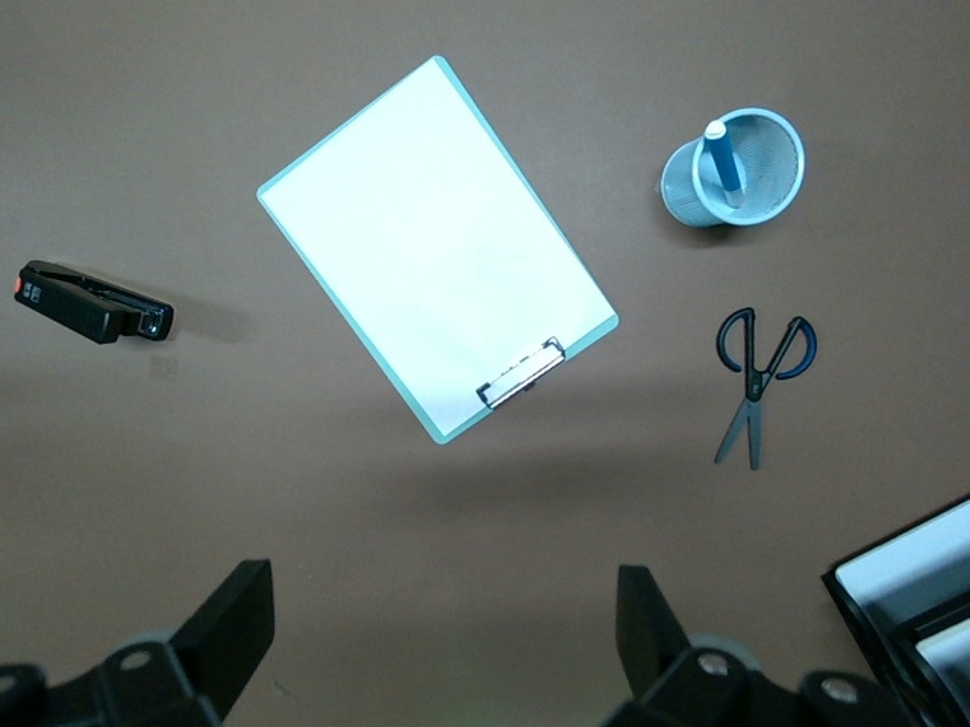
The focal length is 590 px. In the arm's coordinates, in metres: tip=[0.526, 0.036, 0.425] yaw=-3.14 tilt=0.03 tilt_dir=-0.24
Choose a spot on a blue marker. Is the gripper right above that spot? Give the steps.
Blue marker: pixel (726, 165)
Spot straight below the gripper: (484, 379)
Gap right in the image ≈ 0.206 m
Gap up in the image ≈ 0.188 m
Image right, in the arm's axes = (cos(yaw), sin(yaw)) = (cos(-3.14), sin(-3.14)) = (-1.000, -0.002)
Image up, in the arm's axes = (-sin(yaw), cos(yaw)) = (0.002, -1.000)
Move = gap right × image right + gap up × image up = 0.206 × (-1.000, -0.002) + 0.188 × (0.002, -1.000) = (-0.206, -0.188) m
Target = tip + move = (0.526, 0.036) + (-0.206, -0.188) = (0.320, -0.152) m
Distance to move = √((-0.206)² + (-0.188)²) = 0.279 m
Lined up (within 0.02 m)? 0.279 ≥ 0.02, so no
